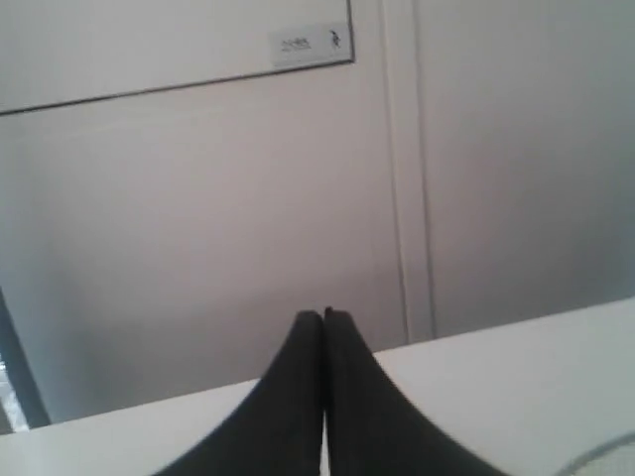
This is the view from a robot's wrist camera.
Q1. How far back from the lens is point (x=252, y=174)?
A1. About 94.7 cm.

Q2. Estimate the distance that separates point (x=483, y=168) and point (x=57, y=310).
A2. About 90.9 cm.

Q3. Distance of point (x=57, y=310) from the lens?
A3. About 97.1 cm.

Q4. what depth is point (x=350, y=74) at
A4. About 92.2 cm.

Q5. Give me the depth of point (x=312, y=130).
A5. About 94.0 cm.

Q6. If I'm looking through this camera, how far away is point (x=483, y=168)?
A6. About 102.6 cm.

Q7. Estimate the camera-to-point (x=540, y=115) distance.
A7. About 100.5 cm.

